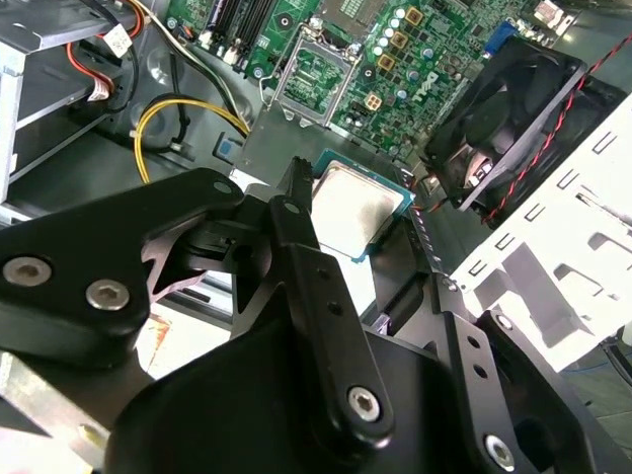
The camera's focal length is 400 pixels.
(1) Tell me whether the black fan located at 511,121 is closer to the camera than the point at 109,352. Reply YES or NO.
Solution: NO
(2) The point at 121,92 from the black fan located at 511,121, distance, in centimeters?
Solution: 30.2 centimeters
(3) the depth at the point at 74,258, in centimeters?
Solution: 6.8 centimeters
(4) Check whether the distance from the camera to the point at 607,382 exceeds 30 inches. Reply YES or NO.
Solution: YES
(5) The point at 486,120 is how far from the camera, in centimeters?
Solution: 24.0 centimeters
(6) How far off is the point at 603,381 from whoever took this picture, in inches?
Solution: 75.3 inches
